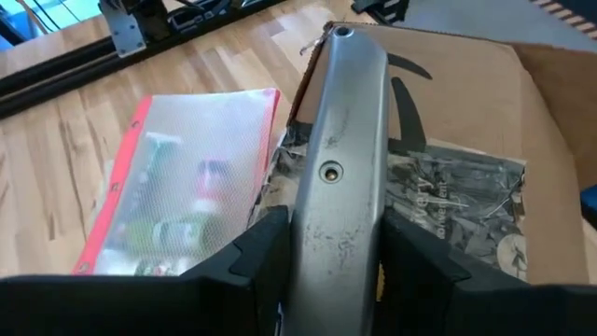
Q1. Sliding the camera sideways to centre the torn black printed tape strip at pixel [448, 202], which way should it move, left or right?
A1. right

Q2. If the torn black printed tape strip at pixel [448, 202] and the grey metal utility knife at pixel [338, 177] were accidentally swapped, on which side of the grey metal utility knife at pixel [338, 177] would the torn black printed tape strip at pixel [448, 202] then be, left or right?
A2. left

